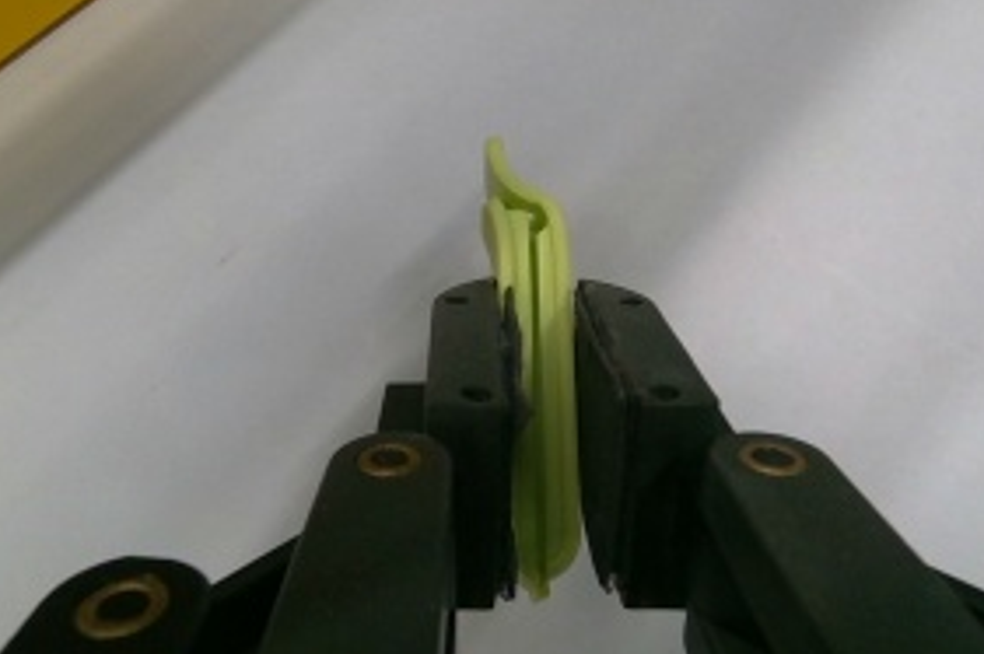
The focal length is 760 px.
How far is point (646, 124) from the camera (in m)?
0.155
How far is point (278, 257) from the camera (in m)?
0.148
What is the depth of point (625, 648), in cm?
11.8
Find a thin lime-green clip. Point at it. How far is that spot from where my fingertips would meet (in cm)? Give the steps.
Where the fingertips would meet: at (555, 360), depth ≈ 11.2 cm
Thin lime-green clip: at (541, 347), depth ≈ 9.3 cm
Ahead = object depth - fingertip depth = 9.3 - 11.2 = -1.9 cm
Right of the fingertips ≈ -0.3 cm
Down from the fingertips ≈ -0.2 cm
Total distance = √(ahead² + right² + down²) = √((-1.9)² + (-0.3)² + (-0.2)²) = 1.9 cm
